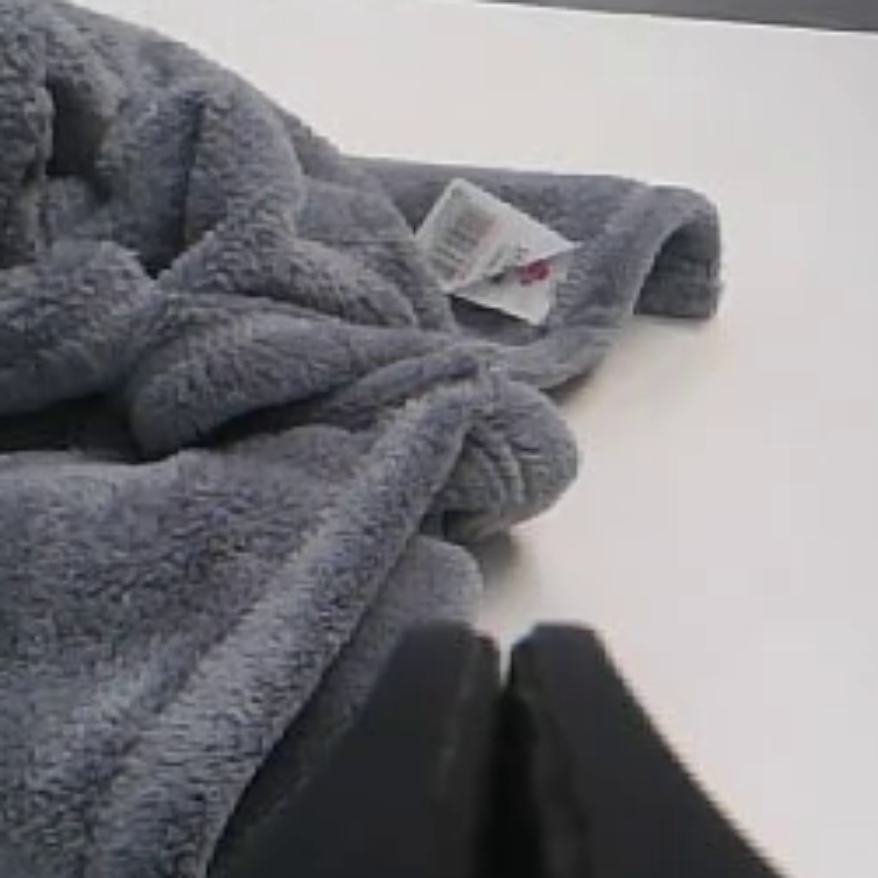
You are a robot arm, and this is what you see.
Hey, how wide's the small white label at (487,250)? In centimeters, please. 2.8 cm
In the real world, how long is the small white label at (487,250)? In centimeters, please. 4.1 cm
